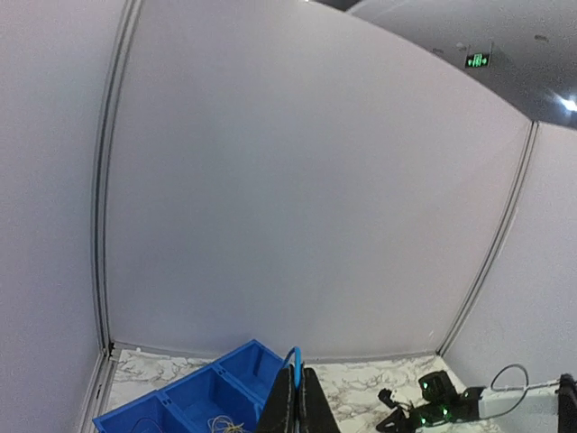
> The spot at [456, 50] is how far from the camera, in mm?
about 2337 mm
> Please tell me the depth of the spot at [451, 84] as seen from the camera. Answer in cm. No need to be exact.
about 68 cm
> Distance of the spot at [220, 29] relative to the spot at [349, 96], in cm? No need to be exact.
about 32 cm
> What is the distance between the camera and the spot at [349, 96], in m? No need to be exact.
about 0.64 m
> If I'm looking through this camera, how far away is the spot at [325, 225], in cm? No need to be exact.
about 74 cm
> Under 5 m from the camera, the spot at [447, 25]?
yes
